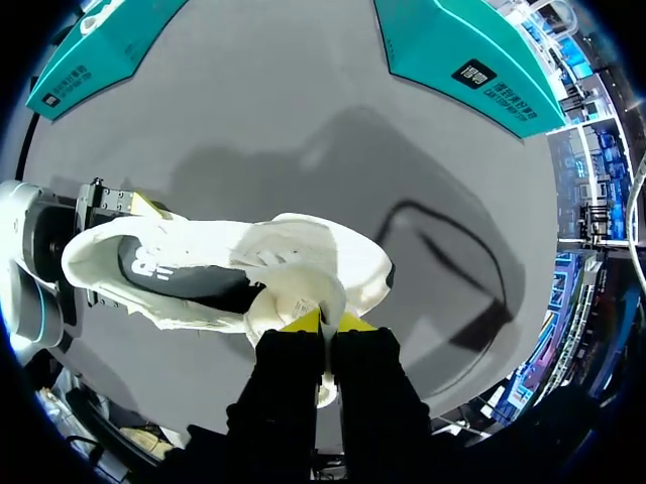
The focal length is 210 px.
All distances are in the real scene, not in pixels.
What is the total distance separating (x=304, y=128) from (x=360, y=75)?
11.9 centimetres

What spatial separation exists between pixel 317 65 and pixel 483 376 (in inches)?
25.57

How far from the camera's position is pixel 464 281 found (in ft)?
0.859

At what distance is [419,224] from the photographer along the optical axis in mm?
244

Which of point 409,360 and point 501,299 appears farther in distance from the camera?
point 501,299

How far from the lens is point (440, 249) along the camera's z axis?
25.1 centimetres

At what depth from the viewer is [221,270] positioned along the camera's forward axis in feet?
0.609

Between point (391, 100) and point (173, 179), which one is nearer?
point (173, 179)

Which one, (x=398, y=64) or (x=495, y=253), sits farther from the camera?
(x=495, y=253)

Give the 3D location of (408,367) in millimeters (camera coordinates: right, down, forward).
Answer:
(117, 196, 248)

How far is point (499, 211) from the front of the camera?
10.90 inches

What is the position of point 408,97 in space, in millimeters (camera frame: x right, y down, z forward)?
(113, -189, 240)

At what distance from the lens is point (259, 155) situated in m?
0.208

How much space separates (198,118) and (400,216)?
0.876 ft

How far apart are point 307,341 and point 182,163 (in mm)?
226

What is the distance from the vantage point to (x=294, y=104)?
21.3 cm

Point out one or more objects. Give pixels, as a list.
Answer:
- tongue (294, 301)

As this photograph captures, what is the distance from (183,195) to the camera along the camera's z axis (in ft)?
0.631
